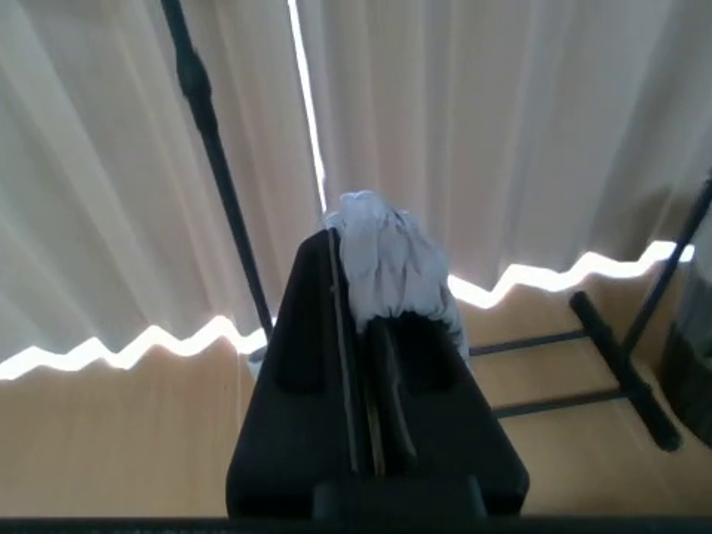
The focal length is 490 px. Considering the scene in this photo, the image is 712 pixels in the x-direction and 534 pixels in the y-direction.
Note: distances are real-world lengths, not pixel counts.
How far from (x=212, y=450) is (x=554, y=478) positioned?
717mm

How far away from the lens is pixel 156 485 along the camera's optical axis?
1.04 m

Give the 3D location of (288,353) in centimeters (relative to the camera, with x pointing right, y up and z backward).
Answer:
(-1.1, -1.4, -7.8)

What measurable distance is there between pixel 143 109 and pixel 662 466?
46.37 inches

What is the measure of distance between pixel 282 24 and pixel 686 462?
3.581ft

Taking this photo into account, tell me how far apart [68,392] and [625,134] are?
1423 millimetres

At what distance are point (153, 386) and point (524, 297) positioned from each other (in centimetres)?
97.9

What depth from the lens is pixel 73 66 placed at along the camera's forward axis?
73.1cm

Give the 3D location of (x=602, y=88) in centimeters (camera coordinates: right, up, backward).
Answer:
(45.1, 33.1, -94.3)

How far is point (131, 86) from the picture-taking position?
783 millimetres

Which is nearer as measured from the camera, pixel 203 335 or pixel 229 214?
pixel 229 214

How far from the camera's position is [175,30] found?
49.1 cm

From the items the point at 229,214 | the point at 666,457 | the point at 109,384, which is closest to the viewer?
the point at 229,214

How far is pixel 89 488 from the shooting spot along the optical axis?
1042mm

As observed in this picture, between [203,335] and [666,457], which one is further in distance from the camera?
[203,335]

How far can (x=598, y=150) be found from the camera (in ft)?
3.41

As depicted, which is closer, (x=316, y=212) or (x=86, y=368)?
(x=316, y=212)

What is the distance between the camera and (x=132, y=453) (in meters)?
1.09

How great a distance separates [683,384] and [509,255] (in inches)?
17.07

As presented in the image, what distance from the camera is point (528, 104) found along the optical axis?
91.8cm

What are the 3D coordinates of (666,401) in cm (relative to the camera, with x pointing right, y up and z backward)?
(64.1, -27.9, -107.6)

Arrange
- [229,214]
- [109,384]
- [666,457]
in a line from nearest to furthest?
[229,214]
[666,457]
[109,384]

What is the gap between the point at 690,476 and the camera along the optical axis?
3.234ft
